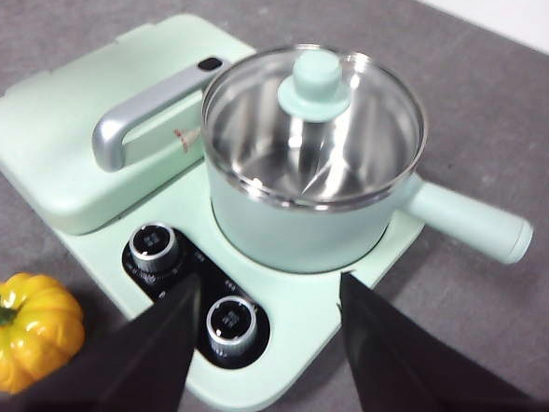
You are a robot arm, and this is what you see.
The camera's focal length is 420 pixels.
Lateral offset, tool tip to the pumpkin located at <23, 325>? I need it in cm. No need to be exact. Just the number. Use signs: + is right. -17
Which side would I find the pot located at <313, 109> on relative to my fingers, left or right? right
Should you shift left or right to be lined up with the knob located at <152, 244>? left
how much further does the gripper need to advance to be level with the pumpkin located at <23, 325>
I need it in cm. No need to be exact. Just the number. 14
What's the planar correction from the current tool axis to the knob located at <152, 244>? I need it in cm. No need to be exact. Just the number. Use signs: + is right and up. (-9, -8)
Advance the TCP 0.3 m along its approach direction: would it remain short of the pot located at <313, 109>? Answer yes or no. no
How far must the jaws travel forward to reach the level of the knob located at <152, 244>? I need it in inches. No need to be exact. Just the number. 7
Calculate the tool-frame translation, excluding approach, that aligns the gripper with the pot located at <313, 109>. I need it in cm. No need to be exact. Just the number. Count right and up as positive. (3, 2)
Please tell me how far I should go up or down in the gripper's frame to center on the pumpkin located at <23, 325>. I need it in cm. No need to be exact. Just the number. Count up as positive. -12
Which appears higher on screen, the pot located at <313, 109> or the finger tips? the pot located at <313, 109>
